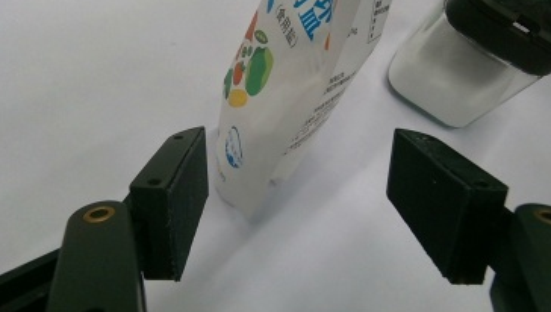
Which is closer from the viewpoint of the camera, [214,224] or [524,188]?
[214,224]

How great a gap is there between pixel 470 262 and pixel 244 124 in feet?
0.283

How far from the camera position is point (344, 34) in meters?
0.089

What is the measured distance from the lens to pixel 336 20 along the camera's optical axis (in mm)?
89

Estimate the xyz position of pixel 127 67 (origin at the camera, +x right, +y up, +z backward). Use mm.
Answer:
(-89, 54, -194)

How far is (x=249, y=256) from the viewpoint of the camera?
0.539 ft

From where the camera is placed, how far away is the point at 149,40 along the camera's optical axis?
20.8 centimetres

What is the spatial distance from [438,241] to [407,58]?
17.7cm

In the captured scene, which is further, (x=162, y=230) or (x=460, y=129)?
(x=460, y=129)

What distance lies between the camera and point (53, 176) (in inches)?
6.11

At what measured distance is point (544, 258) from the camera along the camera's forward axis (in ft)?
0.192

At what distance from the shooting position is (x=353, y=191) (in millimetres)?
199

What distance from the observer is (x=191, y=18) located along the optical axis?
0.742ft

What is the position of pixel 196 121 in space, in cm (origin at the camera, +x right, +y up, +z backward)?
(-4.7, 2.0, -19.0)

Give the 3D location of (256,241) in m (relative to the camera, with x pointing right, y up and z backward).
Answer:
(-0.010, -0.044, -0.169)

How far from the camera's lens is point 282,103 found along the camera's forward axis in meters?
0.111

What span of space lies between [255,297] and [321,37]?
0.395 feet

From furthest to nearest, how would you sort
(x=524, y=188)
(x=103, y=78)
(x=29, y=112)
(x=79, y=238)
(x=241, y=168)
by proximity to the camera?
(x=524, y=188)
(x=103, y=78)
(x=29, y=112)
(x=241, y=168)
(x=79, y=238)

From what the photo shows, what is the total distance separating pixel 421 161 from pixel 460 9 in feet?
0.454

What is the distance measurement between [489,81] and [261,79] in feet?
0.522

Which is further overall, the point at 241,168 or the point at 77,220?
the point at 241,168

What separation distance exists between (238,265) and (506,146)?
0.227 meters

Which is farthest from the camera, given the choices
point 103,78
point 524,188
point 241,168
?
point 524,188
